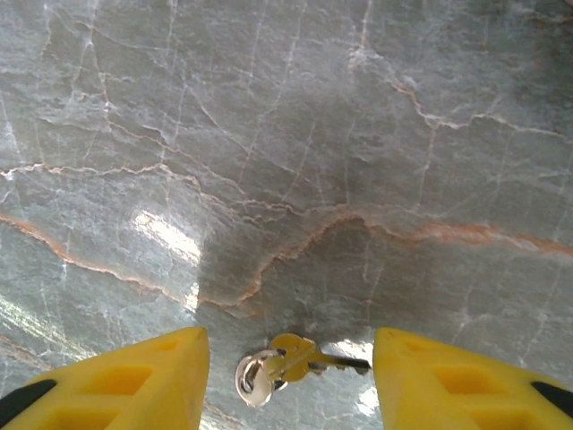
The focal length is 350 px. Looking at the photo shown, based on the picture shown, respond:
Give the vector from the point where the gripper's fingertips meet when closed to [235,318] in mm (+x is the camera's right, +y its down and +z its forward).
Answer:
(-17, -3, 13)

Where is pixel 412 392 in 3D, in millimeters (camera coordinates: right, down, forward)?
(23, 34, 66)

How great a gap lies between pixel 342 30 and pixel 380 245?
5.7 centimetres

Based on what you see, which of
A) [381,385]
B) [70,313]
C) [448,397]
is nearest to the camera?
[448,397]

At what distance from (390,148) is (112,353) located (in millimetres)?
82

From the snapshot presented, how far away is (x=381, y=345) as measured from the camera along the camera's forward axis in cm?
8.6

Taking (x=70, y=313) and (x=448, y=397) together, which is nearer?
(x=448, y=397)

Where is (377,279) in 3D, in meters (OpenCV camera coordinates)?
(0.025, 0.019, 0.100)

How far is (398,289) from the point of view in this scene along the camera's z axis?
0.100m

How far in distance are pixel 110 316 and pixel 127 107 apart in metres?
0.065

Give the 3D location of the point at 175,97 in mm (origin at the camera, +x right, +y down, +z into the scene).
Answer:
(-31, -32, 96)

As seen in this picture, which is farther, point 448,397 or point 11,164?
point 11,164

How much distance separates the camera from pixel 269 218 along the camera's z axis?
0.100 m

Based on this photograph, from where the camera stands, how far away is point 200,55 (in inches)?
3.67

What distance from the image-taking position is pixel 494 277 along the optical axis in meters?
0.097

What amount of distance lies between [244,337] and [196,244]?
0.032 metres

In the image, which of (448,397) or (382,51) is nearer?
(448,397)

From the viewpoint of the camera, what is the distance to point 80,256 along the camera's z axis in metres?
0.108

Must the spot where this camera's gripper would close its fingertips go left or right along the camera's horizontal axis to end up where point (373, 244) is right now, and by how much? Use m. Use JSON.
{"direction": "right", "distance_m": 0.023}

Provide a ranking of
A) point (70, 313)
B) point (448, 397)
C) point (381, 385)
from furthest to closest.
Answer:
point (70, 313), point (381, 385), point (448, 397)

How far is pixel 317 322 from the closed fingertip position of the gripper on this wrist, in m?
0.014

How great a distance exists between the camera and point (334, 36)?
0.089 meters

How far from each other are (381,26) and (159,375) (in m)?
0.094

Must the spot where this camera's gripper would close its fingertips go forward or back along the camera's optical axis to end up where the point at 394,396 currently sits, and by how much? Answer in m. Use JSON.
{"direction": "back", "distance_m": 0.017}

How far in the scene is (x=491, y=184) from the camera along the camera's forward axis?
92 millimetres

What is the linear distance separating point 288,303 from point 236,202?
3.4 centimetres

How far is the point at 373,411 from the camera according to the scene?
0.354 ft
